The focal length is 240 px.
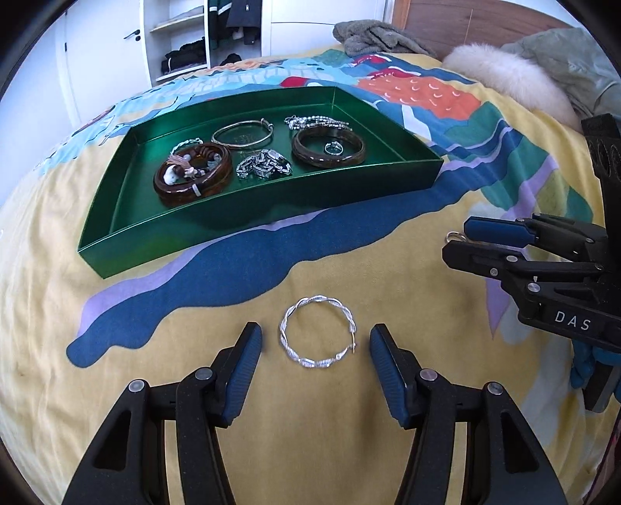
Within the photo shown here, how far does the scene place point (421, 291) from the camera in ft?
0.45

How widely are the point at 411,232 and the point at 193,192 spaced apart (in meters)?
0.17

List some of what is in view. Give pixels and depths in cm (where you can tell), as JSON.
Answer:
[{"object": "grey garment", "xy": [378, 37]}, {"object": "green tray", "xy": [248, 217], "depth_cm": 14.9}, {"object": "twisted silver bracelet", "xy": [316, 333]}, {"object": "ring", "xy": [453, 236]}]

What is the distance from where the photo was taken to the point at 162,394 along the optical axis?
0.211 feet

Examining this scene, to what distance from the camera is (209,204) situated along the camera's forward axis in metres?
0.13

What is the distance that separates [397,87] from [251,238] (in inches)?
17.06

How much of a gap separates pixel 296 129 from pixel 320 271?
188 millimetres

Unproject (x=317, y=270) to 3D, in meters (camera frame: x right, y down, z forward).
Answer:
(0.001, 0.004, 0.143)

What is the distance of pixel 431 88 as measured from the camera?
0.32 m

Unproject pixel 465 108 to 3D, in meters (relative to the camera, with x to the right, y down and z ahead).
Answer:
(0.241, -0.252, 0.266)

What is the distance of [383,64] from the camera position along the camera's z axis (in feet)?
1.46

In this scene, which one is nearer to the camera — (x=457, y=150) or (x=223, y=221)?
(x=223, y=221)

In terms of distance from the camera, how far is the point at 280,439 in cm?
9.0

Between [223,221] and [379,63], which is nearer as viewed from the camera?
[223,221]

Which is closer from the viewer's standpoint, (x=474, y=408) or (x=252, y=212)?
(x=474, y=408)

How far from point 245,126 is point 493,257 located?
0.28 metres

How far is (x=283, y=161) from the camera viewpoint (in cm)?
17.8

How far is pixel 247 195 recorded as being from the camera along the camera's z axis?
13.5 cm
